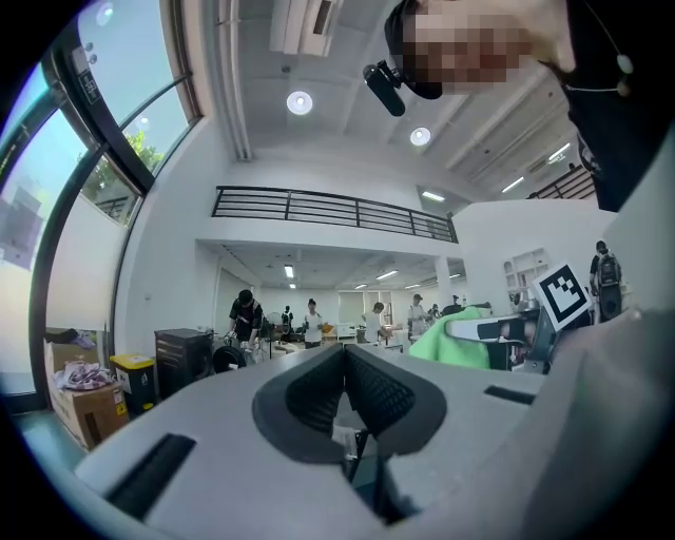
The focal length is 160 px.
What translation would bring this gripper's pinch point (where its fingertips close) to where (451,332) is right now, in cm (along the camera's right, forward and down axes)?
(14.8, 7.5, 3.7)

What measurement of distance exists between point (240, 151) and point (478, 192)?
8414mm

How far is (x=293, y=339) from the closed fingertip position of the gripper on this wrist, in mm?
6617

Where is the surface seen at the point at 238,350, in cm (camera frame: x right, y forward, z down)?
(-123.1, 162.8, 102.0)

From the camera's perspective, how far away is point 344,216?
3301mm

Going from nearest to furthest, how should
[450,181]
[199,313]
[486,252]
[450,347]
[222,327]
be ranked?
[450,347], [199,313], [486,252], [222,327], [450,181]

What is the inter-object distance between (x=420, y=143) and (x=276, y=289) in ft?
23.074

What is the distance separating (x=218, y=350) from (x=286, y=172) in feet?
12.171

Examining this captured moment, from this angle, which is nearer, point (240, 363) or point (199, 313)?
point (240, 363)

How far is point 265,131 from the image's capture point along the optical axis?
3172 millimetres

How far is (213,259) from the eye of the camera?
297.0 cm

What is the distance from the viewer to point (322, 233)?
9.307 feet

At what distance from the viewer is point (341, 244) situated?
287.3 centimetres

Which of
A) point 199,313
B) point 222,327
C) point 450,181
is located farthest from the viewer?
point 450,181

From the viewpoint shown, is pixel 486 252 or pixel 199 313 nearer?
pixel 199 313

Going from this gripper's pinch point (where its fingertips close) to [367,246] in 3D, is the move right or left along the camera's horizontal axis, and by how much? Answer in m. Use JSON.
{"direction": "right", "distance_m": 0.523}

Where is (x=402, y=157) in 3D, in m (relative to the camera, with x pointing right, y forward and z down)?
(1.963, 4.224, -3.445)

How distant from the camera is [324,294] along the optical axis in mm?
6982

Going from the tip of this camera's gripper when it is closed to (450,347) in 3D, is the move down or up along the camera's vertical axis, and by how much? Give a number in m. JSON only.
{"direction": "down", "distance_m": 0.057}

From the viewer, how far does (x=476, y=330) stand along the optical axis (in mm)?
155

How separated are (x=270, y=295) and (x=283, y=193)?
4.675m

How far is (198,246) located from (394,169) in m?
5.123

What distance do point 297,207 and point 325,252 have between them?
113.8 centimetres

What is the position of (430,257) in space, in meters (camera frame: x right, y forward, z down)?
(2.154, 3.463, -0.226)

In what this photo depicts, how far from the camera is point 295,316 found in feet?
21.345

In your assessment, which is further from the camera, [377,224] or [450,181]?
[450,181]

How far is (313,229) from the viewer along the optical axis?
2821 millimetres
